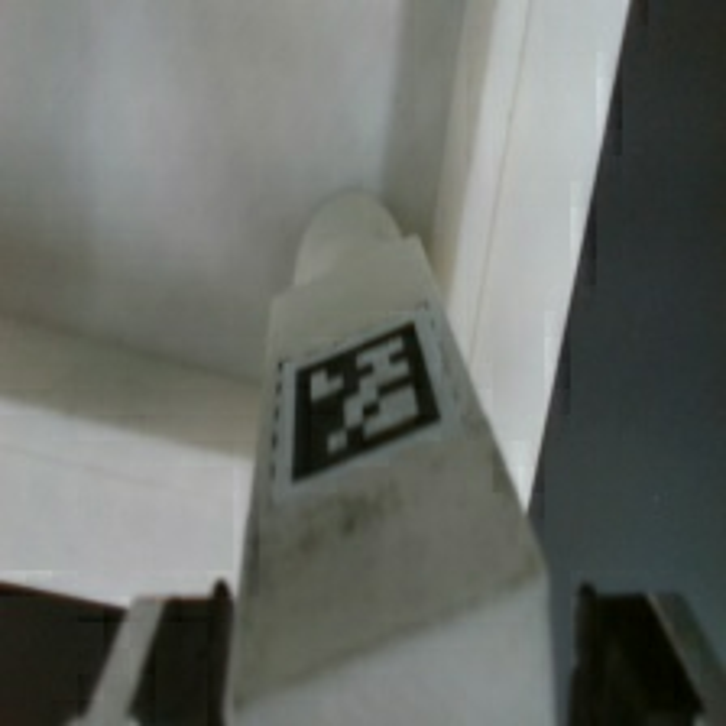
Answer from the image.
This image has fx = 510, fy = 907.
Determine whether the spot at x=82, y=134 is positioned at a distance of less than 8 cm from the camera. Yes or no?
no

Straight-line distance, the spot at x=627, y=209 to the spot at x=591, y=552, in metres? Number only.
0.063

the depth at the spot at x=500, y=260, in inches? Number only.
4.5

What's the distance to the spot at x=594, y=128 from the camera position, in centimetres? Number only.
11.1

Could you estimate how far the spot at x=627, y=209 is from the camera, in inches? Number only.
5.7

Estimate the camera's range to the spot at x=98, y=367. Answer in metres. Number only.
0.130

